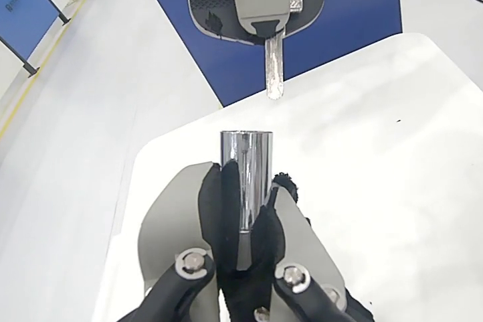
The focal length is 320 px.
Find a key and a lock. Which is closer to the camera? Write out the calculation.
Key: at (275, 67), depth ≈ 14.1 cm
Lock: at (245, 151), depth ≈ 11.7 cm
Depths: 11.7 < 14.1
Answer: lock
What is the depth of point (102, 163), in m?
1.936
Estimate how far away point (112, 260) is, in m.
0.486
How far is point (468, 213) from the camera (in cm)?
34.3
